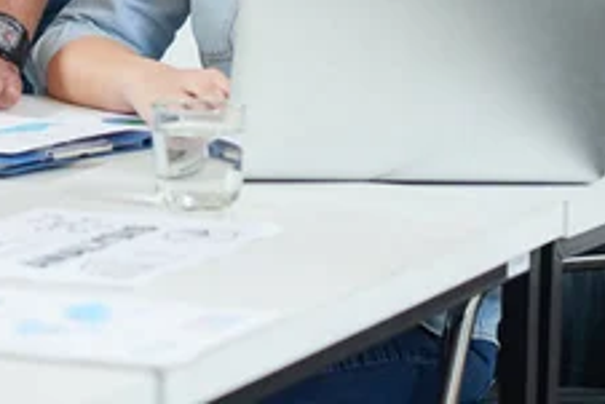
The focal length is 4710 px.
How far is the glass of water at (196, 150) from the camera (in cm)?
406.2
